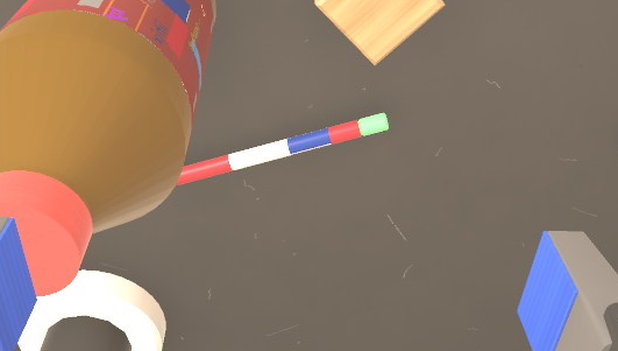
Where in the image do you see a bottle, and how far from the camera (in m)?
[87,96], 0.170 m

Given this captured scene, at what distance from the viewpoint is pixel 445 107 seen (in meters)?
0.329

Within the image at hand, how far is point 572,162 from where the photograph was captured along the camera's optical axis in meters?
0.351

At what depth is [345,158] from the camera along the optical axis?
344mm

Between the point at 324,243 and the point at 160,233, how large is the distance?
0.097 m

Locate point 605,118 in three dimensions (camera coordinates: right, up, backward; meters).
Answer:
(0.155, 0.030, -0.336)

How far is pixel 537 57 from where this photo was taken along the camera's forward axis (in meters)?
0.315

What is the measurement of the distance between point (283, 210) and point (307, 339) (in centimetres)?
11.1

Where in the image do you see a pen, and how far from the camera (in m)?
(284, 148), 0.329 m

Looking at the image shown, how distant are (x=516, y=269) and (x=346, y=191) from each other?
12.5 cm

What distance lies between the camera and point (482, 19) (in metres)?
0.303

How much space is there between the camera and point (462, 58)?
314 millimetres

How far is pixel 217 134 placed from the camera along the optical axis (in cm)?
33.2

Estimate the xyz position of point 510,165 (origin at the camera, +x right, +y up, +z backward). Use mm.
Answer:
(110, 6, -350)

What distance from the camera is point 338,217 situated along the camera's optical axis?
0.366m
